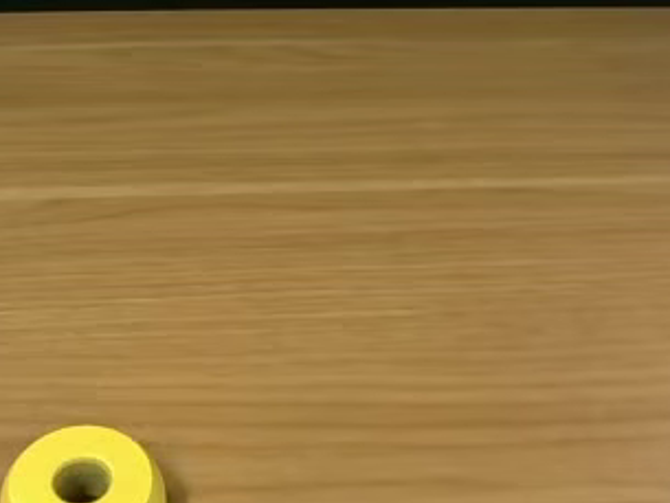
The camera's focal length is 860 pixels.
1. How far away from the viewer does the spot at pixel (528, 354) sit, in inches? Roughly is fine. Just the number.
13
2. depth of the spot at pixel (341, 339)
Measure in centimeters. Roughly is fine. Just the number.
33
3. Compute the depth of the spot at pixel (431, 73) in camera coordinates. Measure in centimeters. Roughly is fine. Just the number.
54
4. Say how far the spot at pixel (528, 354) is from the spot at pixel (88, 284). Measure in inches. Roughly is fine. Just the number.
7
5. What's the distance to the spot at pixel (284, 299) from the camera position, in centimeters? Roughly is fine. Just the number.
35
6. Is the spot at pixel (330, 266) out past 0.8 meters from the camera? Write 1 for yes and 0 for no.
0
